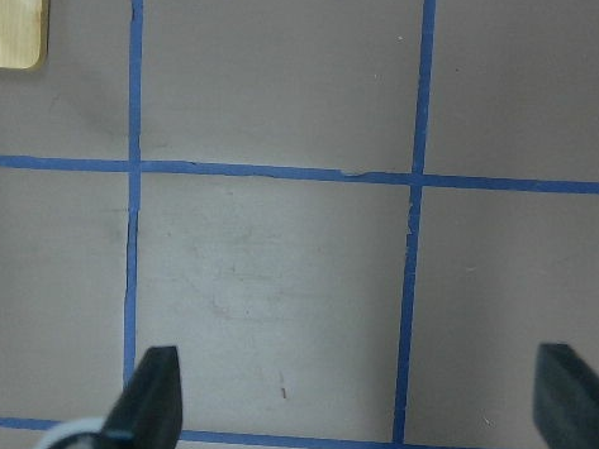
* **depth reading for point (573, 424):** 0.123m
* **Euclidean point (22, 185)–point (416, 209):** 0.334m
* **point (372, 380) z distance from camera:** 0.500m
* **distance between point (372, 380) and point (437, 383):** 0.055m
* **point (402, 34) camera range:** 0.479m
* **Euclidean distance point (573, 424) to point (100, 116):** 0.453m
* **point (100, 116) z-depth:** 0.493m
